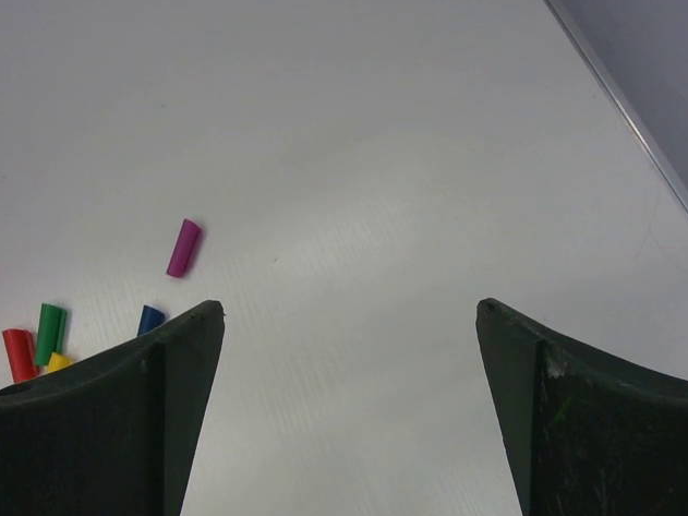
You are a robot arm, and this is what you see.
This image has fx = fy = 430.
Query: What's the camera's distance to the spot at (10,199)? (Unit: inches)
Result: 13.0 in
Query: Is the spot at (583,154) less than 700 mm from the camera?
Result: yes
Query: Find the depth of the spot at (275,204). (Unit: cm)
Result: 32.1 cm
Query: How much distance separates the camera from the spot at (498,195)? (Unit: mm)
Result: 317 mm
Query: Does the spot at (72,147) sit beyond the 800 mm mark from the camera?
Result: no
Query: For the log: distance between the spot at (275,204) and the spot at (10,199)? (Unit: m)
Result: 0.206 m
